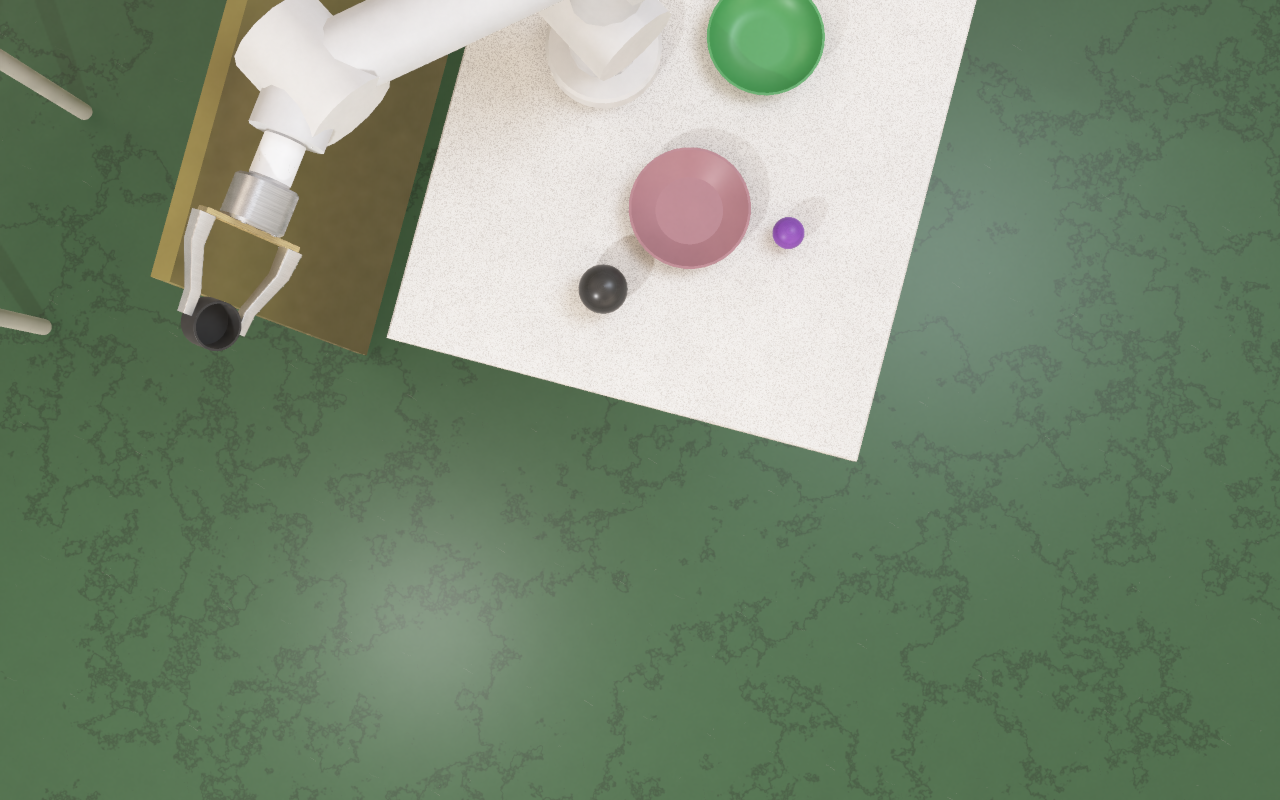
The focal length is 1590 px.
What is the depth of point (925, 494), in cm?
272.5
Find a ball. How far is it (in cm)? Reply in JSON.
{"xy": [788, 233], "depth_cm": 180.8}
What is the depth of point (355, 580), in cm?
272.1
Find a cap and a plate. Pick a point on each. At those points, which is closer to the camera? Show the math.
Cap: pixel (212, 324), depth ≈ 155.3 cm
Plate: pixel (689, 208), depth ≈ 184.2 cm
Comparison: 155.3 < 184.2
Closer to the camera: cap
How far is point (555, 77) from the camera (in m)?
1.82
